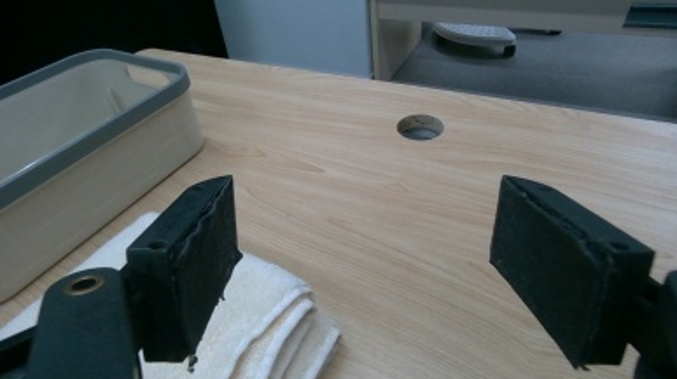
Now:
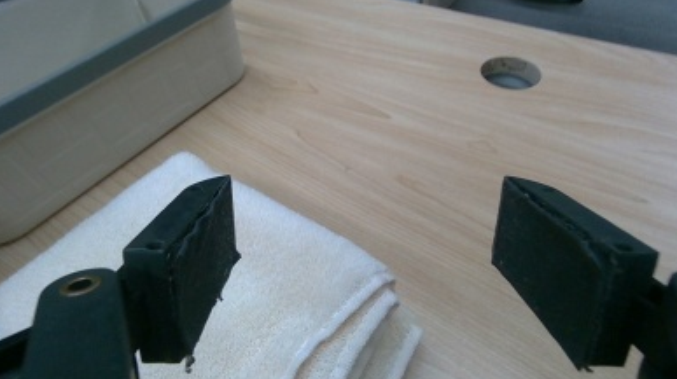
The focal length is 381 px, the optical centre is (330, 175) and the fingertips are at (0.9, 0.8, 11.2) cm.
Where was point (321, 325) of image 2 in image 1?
[254, 328]
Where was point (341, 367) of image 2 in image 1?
[269, 356]
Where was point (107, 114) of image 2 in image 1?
[86, 187]
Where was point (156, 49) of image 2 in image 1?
[127, 133]
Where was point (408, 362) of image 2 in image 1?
[328, 355]
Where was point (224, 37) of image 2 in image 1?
[184, 118]
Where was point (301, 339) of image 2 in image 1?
[239, 339]
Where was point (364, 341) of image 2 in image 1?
[286, 336]
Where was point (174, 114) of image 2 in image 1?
[143, 183]
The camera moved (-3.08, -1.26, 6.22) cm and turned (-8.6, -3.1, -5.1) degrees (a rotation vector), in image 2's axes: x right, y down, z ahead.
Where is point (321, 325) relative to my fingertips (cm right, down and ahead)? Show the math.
Same point in image 1: (254, 328)
Lens distortion: small
Corrected for the turn = (254, 328) rotated by (8.6, 3.1, 5.1) degrees = (268, 258)
Disparity in y = 258 - 325 = -67 px
Pixels from centre = 258 - 175 = 83 px
Depth = (focal length * move down - pixels from centre * move ahead) / disparity = (381 * (-1.26) - 83 * 6.22) / (-67) = (-480.06 - 516.26) / (-67) = -996.32 / (-67) = 14.9 cm
Right of the camera = (x - centre x) * depth / focal length = (321 - 330) * 14.9 / 381 = -0.4 cm
Down from the camera = (y - centre y) * depth / focal length = (325 - 175) * 14.9 / 381 = 5.9 cm
From the fingertips = (right, down, depth) - fingertips = (-0.4, 5.9, 14.9) - (0.9, 0.8, 11.2) = (-1.3, 5.1, 3.7) cm
Would the fingertips close on that exact spot? no
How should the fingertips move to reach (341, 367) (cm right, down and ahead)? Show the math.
Same point in image 1: (269, 356)
Lens distortion: small
Corrected for the turn = (269, 356) rotated by (8.6, 3.1, 5.1) degrees = (280, 284)
Disparity in y = 284 - 367 = -83 px
Pixels from centre = 284 - 175 = 109 px
Depth = (focal length * move down - pixels from centre * move ahead) / disparity = (381 * (-1.26) - 109 * 6.22) / (-83) = (-480.06 - 677.98) / (-83) = -1158.04 / (-83) = 14.0 cm
Right of the camera = (x - centre x) * depth / focal length = (341 - 330) * 14.0 / 381 = 0.4 cm
Down from the camera = (y - centre y) * depth / focal length = (367 - 175) * 14.0 / 381 = 7.1 cm
From the fingertips = (right, down, depth) - fingertips = (0.4, 7.1, 14.0) - (0.9, 0.8, 11.2) = (-0.5, 6.3, 2.8) cm
Would the fingertips close on that exact spot? no
